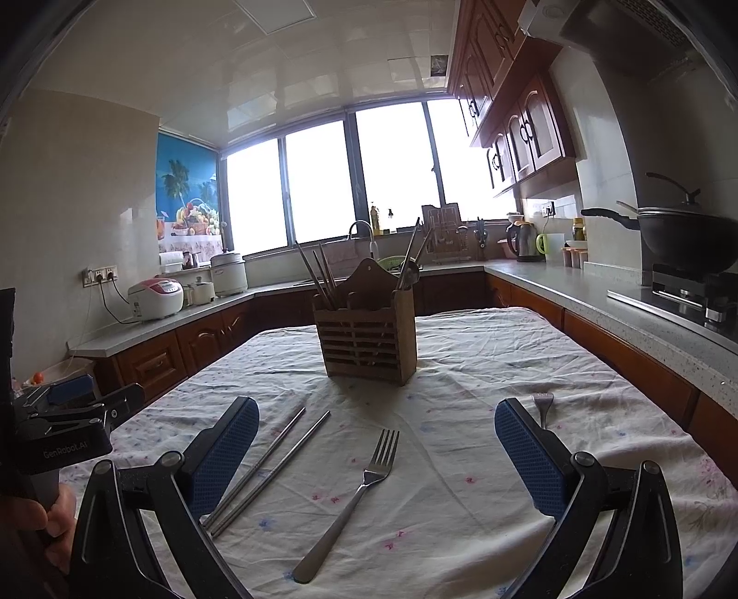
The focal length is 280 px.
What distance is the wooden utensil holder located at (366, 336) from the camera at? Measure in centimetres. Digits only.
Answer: 41.7
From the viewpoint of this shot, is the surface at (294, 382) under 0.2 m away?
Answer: no
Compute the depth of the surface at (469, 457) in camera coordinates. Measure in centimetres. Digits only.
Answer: 23.4
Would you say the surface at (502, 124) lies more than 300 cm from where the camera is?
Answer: no
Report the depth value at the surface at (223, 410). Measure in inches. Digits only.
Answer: 14.6
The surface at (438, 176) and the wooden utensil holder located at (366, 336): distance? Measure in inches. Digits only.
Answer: 82.0
